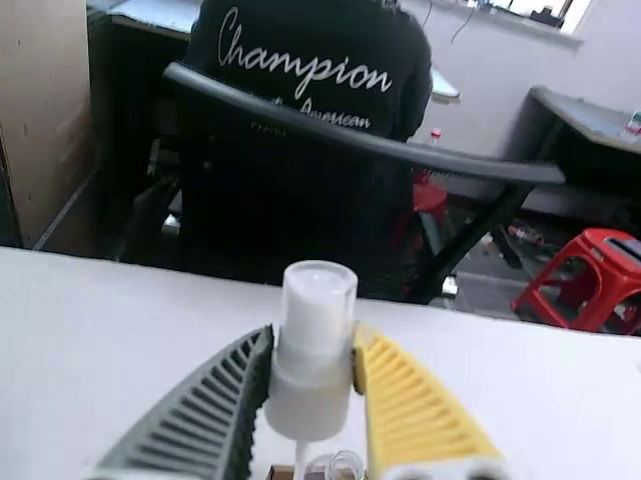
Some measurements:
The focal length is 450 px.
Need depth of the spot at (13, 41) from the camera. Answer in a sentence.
Looking through the camera, the spot at (13, 41) is about 89.2 cm away.
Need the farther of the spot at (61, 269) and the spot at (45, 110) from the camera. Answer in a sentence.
Of the spot at (61, 269) and the spot at (45, 110), the one with the larger depth is the spot at (45, 110).
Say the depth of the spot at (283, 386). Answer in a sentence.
The spot at (283, 386) sits 12.1 cm from the camera.
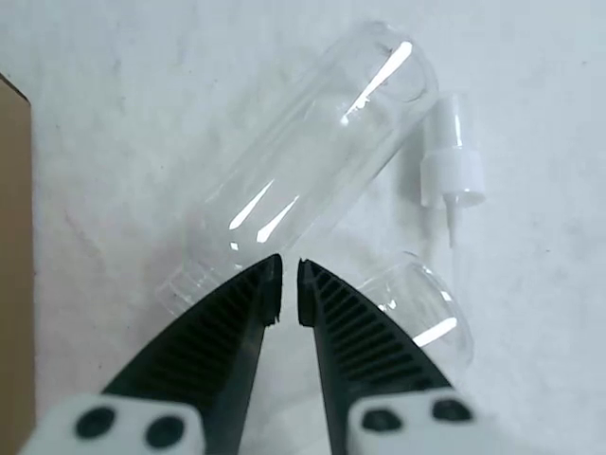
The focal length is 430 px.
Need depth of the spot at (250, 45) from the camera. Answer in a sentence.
Looking through the camera, the spot at (250, 45) is about 18.6 cm away.
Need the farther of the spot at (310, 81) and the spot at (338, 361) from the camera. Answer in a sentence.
Of the spot at (310, 81) and the spot at (338, 361), the one with the larger depth is the spot at (310, 81).
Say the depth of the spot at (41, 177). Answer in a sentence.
The spot at (41, 177) sits 16.6 cm from the camera.
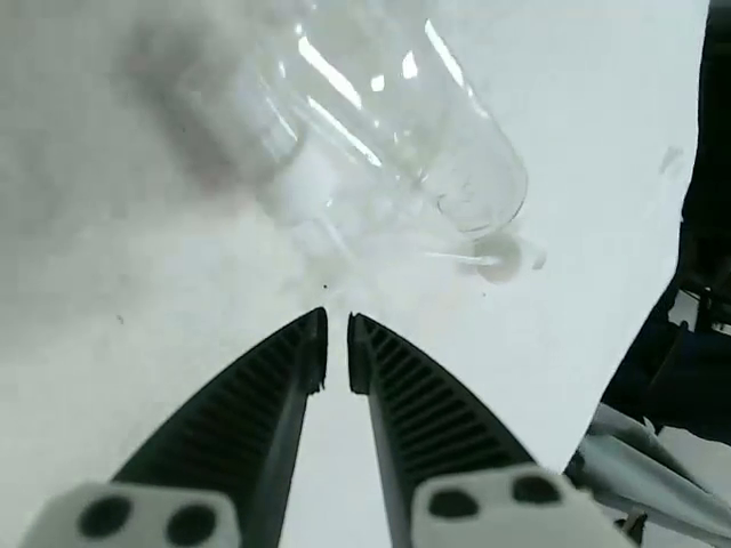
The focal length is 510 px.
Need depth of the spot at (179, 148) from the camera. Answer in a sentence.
Looking through the camera, the spot at (179, 148) is about 13.5 cm away.
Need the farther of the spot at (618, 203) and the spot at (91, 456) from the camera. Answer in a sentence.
Of the spot at (618, 203) and the spot at (91, 456), the one with the larger depth is the spot at (618, 203).
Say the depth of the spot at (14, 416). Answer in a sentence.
The spot at (14, 416) sits 12.3 cm from the camera.
